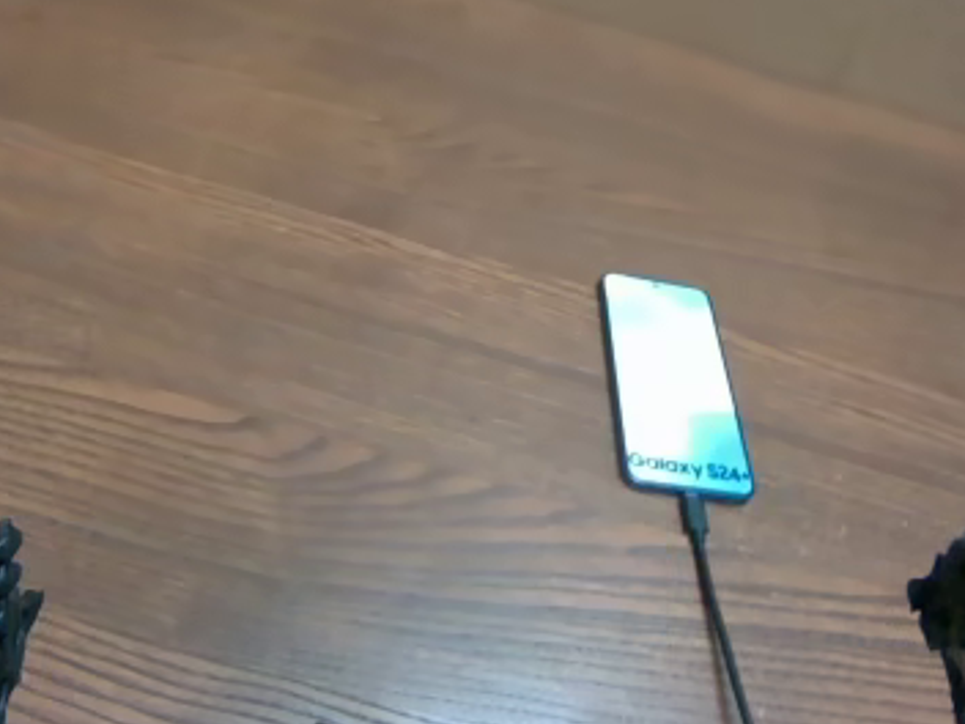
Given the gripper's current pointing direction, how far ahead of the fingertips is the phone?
343 mm

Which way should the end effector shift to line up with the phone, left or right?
right

